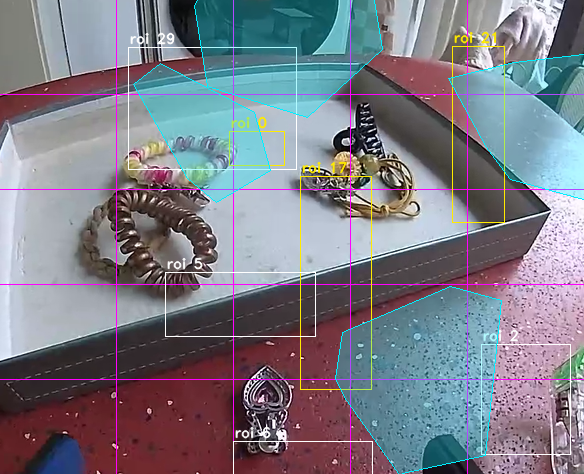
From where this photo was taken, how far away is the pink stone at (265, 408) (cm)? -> 14 centimeters
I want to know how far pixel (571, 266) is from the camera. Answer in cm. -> 23 centimeters
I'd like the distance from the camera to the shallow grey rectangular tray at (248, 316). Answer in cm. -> 15 centimeters
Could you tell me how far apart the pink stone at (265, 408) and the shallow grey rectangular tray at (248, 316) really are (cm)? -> 3 centimeters
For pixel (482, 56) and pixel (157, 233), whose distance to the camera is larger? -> pixel (482, 56)
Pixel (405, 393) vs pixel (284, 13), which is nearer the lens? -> pixel (405, 393)
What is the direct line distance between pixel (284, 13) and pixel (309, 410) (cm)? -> 125 centimeters
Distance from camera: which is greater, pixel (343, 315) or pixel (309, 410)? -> pixel (343, 315)
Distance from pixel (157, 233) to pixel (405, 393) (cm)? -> 14 centimeters
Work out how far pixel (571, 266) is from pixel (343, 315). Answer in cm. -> 18 centimeters
